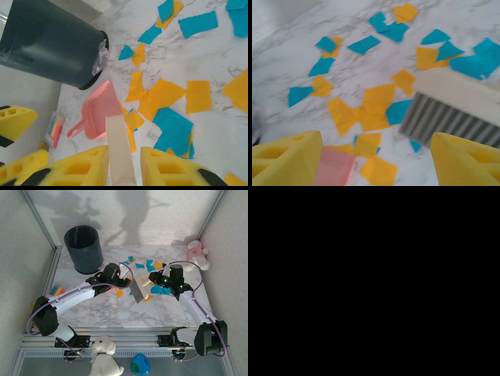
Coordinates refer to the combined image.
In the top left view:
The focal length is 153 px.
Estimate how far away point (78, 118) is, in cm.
54.6
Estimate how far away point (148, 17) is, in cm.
39.4
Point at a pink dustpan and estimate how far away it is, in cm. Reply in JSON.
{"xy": [99, 112], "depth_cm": 45.5}
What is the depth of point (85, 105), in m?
0.473
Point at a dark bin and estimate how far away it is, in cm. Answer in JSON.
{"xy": [46, 42], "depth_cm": 38.8}
